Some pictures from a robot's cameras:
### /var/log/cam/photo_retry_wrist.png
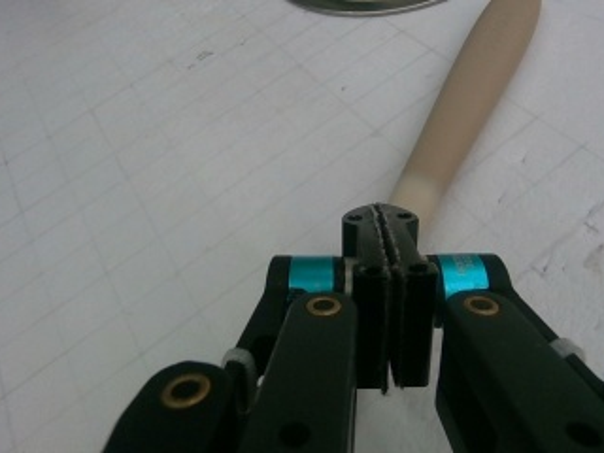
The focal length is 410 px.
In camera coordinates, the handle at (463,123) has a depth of 14.4 cm.
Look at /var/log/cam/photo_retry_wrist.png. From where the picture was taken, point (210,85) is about 20.4 cm away.
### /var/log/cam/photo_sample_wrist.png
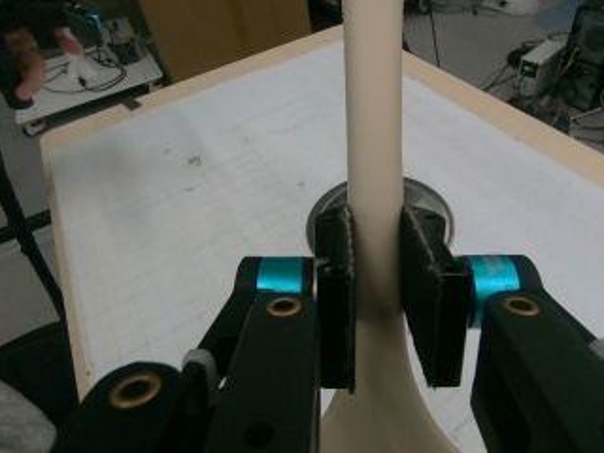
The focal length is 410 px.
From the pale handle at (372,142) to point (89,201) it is 50.0 cm.
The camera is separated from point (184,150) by 55.8 cm.
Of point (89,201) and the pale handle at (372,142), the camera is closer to the pale handle at (372,142).
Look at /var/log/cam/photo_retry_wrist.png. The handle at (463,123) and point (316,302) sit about 10.3 cm from each other.
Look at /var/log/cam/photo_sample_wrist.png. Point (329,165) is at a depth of 48.4 cm.
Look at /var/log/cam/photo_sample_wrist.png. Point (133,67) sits 212.6 cm from the camera.
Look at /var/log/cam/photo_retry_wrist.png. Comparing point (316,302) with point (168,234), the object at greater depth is point (168,234).
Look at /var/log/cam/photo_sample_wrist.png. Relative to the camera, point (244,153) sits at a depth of 52.8 cm.
